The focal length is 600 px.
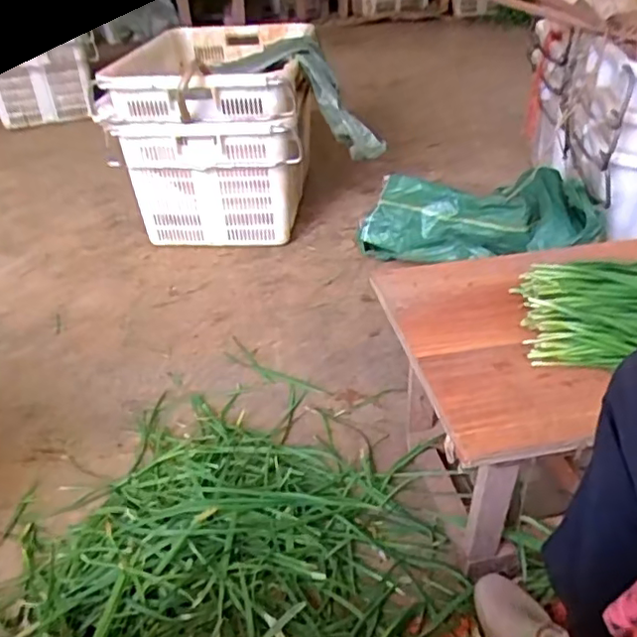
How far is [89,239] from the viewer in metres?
1.618

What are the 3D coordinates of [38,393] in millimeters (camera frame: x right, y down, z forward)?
(-538, 144, 1153)

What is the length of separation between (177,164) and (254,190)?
190 mm

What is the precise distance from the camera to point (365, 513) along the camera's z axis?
0.887 m

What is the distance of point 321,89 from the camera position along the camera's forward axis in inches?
56.56

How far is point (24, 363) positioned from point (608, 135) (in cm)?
120.2

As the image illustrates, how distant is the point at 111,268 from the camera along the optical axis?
1.504 metres

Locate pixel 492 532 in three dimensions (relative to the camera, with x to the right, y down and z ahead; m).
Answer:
(0.219, 0.268, 0.754)

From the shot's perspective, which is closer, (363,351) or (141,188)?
(363,351)

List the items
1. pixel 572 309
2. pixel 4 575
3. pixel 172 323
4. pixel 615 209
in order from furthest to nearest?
pixel 172 323 > pixel 615 209 > pixel 4 575 > pixel 572 309

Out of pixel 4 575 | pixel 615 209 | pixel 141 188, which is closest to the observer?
pixel 4 575

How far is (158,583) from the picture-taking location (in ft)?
2.470

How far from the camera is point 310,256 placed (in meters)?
1.497

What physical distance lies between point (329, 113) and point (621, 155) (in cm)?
68.7

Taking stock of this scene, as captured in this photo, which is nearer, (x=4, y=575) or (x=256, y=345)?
(x=4, y=575)

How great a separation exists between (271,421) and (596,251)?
1.994 feet

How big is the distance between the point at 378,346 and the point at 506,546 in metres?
0.523

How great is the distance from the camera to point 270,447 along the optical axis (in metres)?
0.997

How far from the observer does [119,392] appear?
3.784 feet

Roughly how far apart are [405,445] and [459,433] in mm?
385

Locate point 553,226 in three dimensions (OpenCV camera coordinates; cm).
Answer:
(46.8, -18.3, 119.9)

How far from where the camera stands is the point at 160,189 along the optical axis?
4.816 feet
